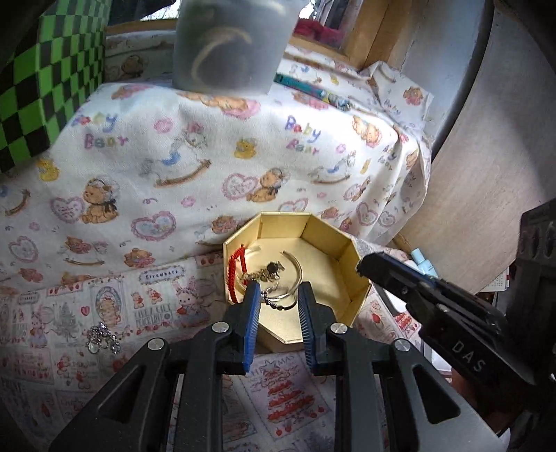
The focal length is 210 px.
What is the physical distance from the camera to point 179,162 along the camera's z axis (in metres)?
0.118

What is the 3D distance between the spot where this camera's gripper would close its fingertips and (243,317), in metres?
0.047

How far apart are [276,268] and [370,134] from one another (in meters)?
0.151

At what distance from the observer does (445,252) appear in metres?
0.255

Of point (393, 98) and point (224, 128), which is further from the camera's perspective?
point (393, 98)

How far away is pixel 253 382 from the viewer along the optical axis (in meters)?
0.133

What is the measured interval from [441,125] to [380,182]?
158 mm

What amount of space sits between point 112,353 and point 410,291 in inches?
8.69

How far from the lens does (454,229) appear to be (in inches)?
9.38

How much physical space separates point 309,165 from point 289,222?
0.066 metres

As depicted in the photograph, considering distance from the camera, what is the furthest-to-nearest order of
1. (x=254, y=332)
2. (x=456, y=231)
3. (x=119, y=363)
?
(x=456, y=231), (x=119, y=363), (x=254, y=332)

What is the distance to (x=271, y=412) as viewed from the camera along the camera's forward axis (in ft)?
0.391

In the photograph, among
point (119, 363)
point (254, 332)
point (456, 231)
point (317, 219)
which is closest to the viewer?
point (254, 332)

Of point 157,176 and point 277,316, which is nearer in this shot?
point 157,176

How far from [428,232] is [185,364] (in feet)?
1.160

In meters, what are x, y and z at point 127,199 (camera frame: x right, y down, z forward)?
(-0.099, -0.022, 0.115)

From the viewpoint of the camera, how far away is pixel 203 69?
0.095 m

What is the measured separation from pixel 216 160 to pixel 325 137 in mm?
81

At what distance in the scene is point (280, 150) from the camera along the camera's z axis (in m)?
0.144

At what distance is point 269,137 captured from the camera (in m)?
0.130

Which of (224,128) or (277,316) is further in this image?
(277,316)

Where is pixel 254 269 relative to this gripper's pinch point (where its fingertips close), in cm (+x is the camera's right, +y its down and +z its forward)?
(-2.0, 0.0, 6.7)

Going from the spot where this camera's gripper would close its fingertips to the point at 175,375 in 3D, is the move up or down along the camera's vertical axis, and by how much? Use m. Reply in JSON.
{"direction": "down", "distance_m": 0.021}

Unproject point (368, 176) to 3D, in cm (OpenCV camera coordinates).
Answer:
(10.9, -6.5, 22.9)

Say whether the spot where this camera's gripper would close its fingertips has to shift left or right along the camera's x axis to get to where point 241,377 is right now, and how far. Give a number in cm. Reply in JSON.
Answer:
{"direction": "left", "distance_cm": 2.7}

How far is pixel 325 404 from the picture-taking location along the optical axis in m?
0.130

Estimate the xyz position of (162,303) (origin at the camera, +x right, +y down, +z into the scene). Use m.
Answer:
(-0.097, 0.060, 0.155)
